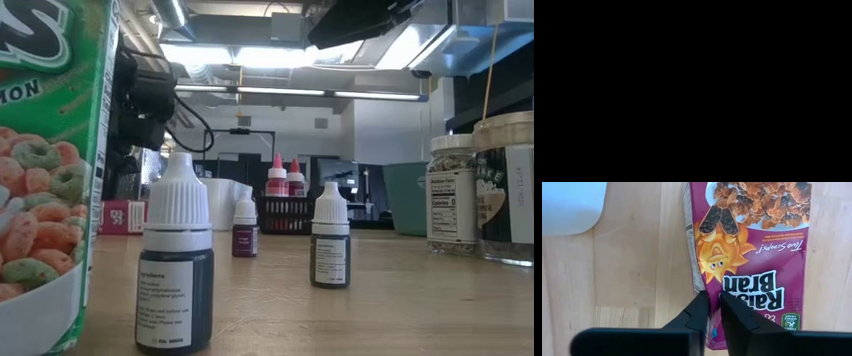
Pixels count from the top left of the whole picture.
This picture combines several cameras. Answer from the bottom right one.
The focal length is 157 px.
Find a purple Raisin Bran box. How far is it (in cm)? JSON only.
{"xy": [750, 254], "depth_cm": 9.5}
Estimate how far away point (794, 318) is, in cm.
10.3
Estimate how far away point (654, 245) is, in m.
0.12
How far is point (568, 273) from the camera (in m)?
0.12
